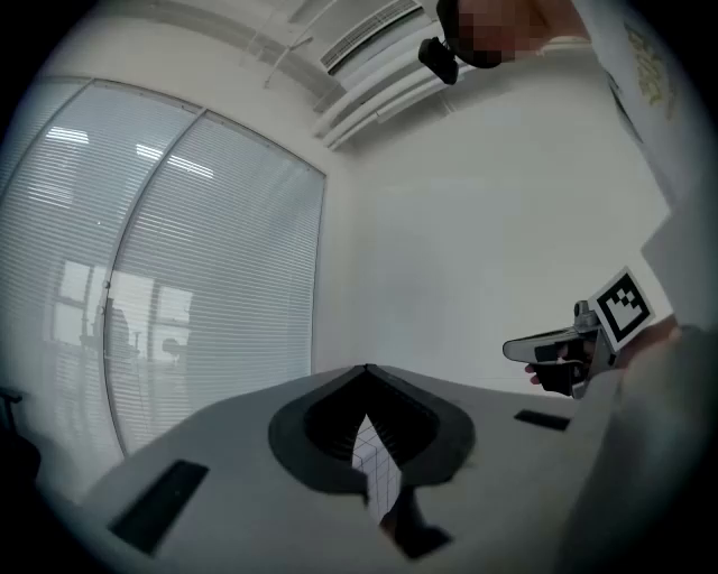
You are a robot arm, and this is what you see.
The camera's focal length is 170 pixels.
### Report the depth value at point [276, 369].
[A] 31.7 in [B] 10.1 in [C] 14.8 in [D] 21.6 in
A

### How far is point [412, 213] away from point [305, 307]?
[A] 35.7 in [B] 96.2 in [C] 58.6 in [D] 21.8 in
A

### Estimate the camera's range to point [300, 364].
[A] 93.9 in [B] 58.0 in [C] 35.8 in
C

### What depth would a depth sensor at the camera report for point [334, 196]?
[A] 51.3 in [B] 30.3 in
A

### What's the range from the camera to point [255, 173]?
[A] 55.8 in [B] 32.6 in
B

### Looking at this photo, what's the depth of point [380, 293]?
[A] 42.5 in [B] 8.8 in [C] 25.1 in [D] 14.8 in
A

